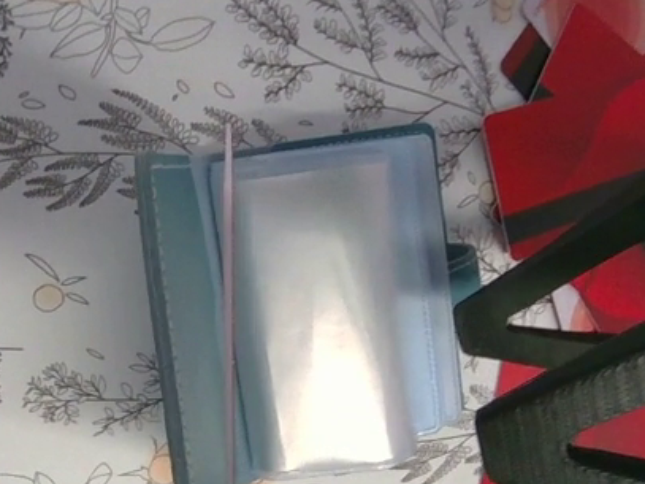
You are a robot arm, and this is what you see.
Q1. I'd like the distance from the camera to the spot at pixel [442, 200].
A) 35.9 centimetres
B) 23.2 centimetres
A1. B

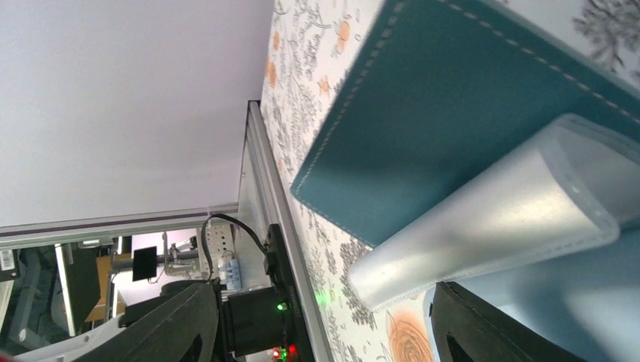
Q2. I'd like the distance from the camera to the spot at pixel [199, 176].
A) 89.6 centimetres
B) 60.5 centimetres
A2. B

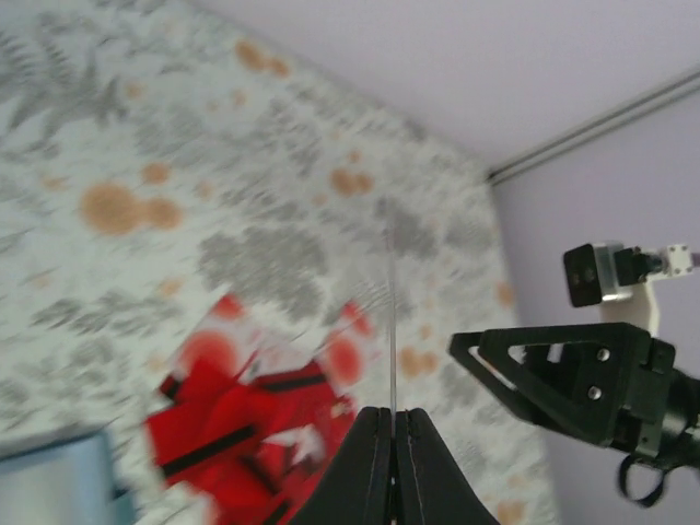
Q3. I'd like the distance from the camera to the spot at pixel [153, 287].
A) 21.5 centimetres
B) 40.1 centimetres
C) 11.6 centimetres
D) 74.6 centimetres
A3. B

